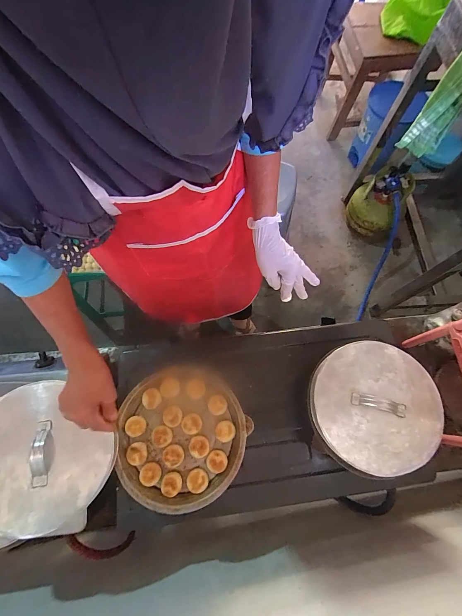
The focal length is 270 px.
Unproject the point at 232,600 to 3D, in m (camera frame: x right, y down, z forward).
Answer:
(0.004, 0.555, 0.521)

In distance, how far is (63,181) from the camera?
225 mm

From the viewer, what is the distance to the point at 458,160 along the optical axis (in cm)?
132.4

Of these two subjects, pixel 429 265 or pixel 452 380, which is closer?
pixel 452 380

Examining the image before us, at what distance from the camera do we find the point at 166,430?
57.2 centimetres

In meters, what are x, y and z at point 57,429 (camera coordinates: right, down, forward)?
(-0.329, 0.230, 0.522)

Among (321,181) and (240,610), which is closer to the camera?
(240,610)

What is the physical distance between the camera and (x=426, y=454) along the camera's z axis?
525mm

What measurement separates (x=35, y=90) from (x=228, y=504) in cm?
108.2

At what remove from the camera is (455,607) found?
1.394 feet

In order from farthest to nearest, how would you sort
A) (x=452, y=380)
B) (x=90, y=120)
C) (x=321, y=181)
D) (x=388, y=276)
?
(x=321, y=181) → (x=388, y=276) → (x=452, y=380) → (x=90, y=120)

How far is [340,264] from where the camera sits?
1.30m

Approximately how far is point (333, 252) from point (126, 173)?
1252 mm

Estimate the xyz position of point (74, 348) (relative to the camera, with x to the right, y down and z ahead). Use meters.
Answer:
(-0.235, 0.061, 0.412)

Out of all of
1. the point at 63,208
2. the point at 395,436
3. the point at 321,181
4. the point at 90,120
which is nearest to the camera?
the point at 90,120

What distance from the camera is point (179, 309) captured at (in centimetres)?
75.1

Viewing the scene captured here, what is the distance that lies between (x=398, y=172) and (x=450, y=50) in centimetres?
40.2

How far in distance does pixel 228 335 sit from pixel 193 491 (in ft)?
2.34

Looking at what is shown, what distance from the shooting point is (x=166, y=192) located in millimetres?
275

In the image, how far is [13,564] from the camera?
81.2 cm

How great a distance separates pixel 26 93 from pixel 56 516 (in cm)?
61.1

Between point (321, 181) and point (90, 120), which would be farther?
point (321, 181)

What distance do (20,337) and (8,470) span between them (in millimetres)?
988
